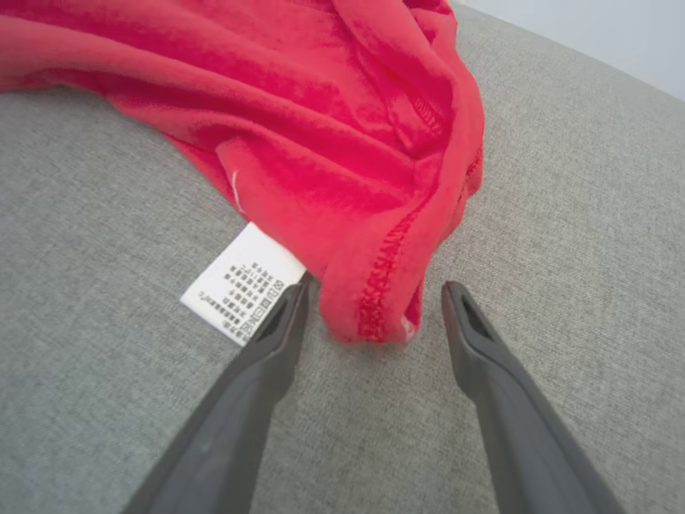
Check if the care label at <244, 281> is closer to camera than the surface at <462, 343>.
No
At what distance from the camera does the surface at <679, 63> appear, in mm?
365 mm.
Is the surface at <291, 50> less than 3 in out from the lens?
No
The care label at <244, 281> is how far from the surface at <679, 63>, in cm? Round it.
Roughly 54 cm in a straight line.
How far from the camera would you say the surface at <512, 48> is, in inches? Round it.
It's roughly 10 in from the lens.
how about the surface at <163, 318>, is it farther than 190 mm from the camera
No
